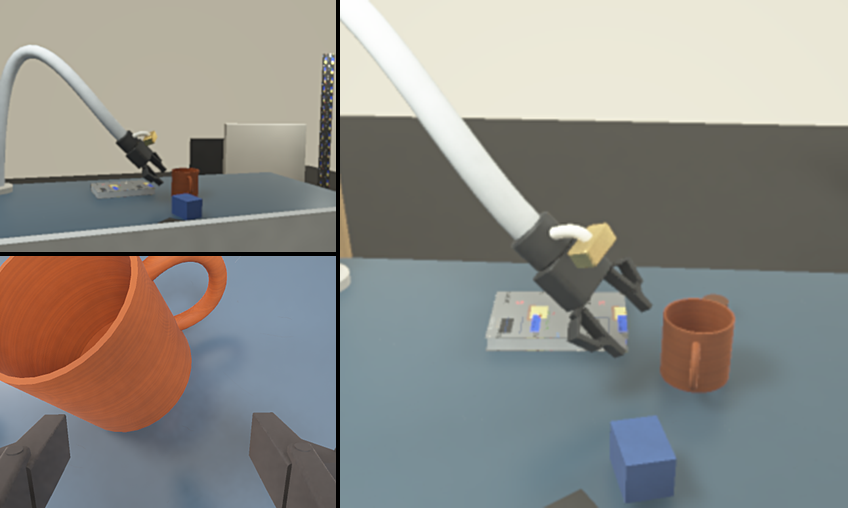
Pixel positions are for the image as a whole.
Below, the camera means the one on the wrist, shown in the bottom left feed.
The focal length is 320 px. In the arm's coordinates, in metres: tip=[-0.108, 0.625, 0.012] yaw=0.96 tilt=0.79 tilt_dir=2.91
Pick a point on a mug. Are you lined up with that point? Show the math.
Mug: pixel (78, 313)
Where the gripper would land, going straight down: (201, 461)
Error right in the picture ~ -0.072 m
Error up in the picture ~ 0.099 m
Picture right, in the arm's axes = (cos(yaw), sin(yaw)) = (cos(0.96), sin(0.96)) = (0.574, 0.819)
Picture up, in the arm's axes = (-sin(yaw), cos(yaw)) = (-0.819, 0.574)
Move = error right * picture right + error up * picture up = -0.072 * (0.574, 0.819) + 0.099 * (-0.819, 0.574) = (-0.122, -0.002) m
New position = tip + move = (-0.108, 0.625) + (-0.122, -0.002) = (-0.230, 0.623) m
Length of the move = sqrt((-0.122)**2 + (-0.002)**2) = 0.122 m
Lined up (within 0.02 m)? 0.122 >= 0.02, so no
